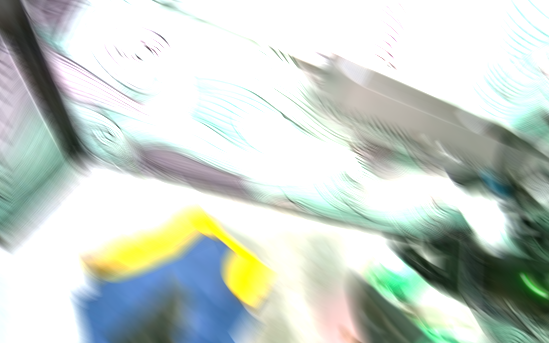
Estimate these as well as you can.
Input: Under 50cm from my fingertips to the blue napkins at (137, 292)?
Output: Yes
